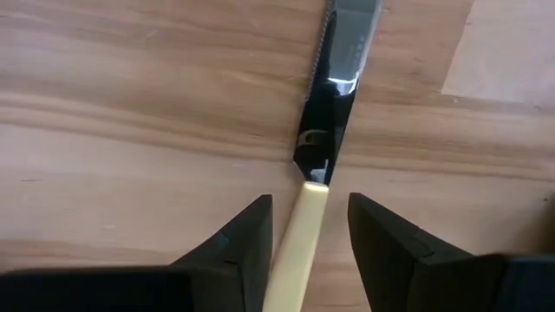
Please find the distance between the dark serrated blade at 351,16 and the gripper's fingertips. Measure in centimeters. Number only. 6.8
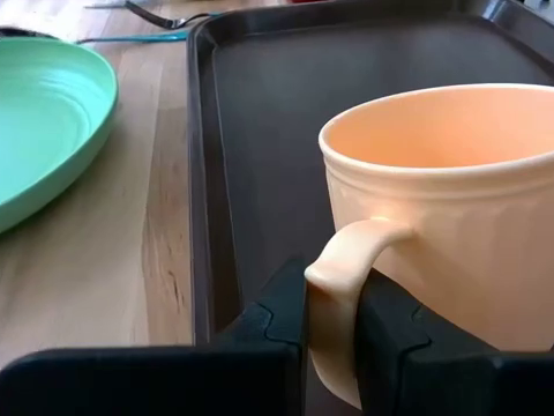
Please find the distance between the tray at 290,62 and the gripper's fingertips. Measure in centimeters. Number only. 31.1
